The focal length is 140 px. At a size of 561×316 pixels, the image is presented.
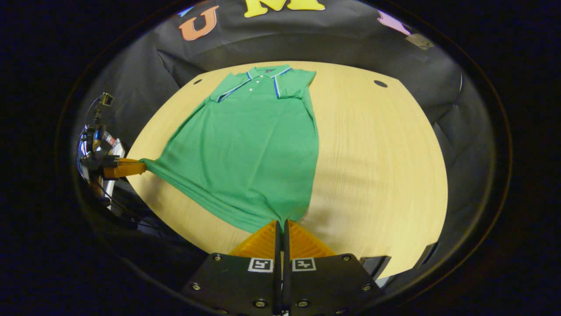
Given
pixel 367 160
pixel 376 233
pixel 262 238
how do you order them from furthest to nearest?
pixel 367 160 → pixel 376 233 → pixel 262 238

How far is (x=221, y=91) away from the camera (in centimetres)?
37.7

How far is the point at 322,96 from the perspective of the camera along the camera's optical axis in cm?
30.8

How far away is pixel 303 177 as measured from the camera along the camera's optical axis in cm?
21.5

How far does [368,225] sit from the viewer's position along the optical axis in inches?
6.23

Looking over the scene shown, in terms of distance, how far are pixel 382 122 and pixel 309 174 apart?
22.5 centimetres

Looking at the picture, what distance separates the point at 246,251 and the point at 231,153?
0.702ft

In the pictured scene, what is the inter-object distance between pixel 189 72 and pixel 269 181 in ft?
3.002

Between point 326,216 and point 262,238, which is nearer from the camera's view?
point 262,238

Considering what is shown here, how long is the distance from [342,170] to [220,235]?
233mm

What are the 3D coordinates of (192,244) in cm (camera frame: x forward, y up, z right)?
(17.6, -17.2, -16.4)

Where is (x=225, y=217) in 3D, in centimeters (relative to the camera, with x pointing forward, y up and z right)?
(19.6, -10.1, -8.8)

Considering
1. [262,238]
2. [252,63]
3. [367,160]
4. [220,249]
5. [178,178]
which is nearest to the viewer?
[262,238]

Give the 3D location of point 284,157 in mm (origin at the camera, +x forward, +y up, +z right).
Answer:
(237, 9, 5)

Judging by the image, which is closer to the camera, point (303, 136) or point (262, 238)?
point (262, 238)

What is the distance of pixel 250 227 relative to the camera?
18.5cm

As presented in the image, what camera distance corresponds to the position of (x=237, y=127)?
290 millimetres

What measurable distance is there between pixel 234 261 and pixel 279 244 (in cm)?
4.3

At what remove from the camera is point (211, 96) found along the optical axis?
14.71 inches

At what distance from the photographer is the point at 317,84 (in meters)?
0.343

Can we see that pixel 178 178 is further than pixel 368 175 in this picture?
Yes

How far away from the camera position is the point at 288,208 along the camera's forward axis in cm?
19.2

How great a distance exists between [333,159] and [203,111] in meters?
0.385
